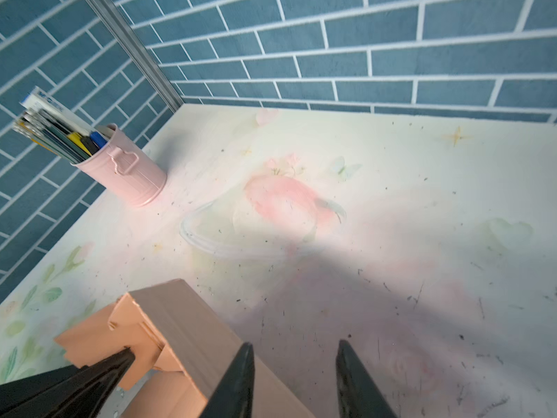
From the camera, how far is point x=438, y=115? 34 cm
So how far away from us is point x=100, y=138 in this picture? 40 cm
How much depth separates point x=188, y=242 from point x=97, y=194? 25 cm
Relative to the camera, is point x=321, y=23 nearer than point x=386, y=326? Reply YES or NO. NO
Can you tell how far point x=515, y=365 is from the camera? 17 cm
